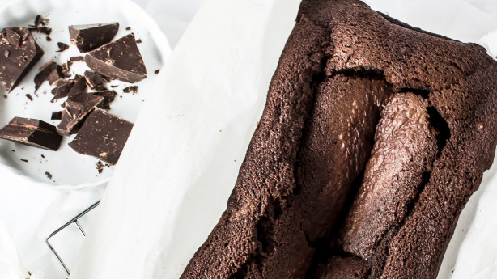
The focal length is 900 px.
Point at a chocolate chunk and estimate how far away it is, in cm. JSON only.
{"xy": [102, 137], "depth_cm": 52.9}
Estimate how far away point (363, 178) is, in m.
0.412
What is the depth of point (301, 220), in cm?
40.8
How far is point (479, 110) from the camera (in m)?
0.404
